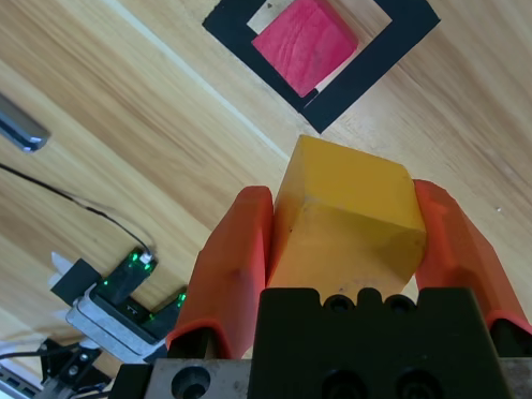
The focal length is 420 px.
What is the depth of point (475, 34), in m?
0.245
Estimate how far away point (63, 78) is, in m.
0.286
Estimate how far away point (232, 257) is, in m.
0.106
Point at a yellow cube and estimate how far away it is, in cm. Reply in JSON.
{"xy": [349, 225], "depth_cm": 11.8}
